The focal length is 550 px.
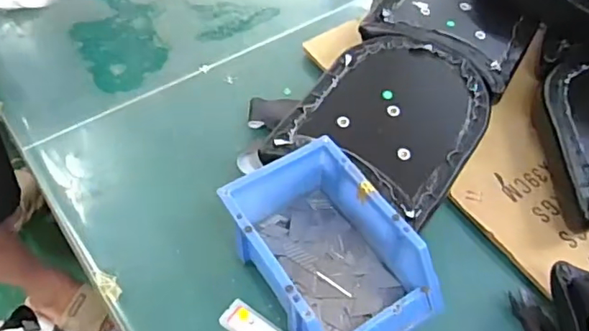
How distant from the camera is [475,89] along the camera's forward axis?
56.3cm

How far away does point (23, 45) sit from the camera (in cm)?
68.1

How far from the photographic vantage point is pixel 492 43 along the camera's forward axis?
0.62 m

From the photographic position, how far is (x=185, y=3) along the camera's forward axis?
0.75 meters

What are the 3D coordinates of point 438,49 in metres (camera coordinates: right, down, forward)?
(0.156, -0.125, 0.595)

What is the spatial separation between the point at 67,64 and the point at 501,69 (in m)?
0.50

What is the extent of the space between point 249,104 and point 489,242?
29.6cm

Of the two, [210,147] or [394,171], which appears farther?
[210,147]

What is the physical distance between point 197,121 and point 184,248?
6.41 inches

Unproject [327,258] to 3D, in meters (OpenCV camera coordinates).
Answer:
(0.031, 0.087, 0.510)

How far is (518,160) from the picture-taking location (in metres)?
0.58

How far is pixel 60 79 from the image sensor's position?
652mm

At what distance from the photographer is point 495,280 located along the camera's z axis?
1.635 feet

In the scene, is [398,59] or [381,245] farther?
[398,59]

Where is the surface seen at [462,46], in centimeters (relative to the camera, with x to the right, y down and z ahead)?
(18.6, -13.2, 60.9)

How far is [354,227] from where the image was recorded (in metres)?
0.53

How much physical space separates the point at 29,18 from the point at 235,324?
1.643 ft

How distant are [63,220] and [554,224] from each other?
479 millimetres

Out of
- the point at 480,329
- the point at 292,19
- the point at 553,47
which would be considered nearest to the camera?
the point at 480,329

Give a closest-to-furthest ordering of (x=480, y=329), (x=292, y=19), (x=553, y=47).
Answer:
(x=480, y=329) < (x=553, y=47) < (x=292, y=19)

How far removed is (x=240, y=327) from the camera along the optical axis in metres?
0.47

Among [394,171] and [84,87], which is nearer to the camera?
[394,171]

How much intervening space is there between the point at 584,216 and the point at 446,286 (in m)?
0.14
